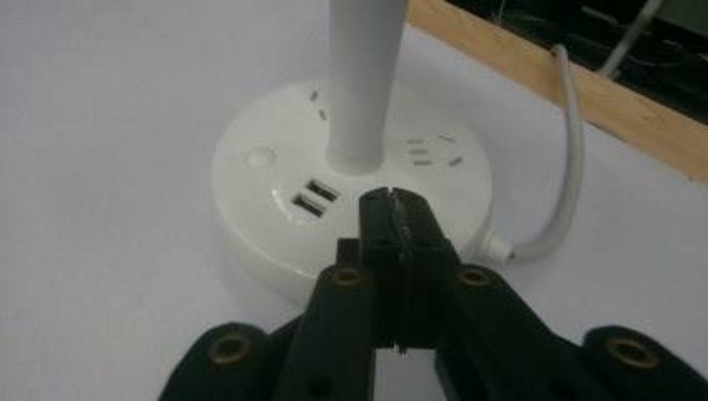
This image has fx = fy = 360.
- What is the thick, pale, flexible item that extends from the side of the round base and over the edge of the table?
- A power cable
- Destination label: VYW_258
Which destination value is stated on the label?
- VYW_258
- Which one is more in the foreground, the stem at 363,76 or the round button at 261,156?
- The stem
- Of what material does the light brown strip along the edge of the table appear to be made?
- Wood
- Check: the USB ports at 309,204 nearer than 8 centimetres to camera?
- No
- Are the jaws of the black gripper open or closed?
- The jaws of the black gripper are closed.
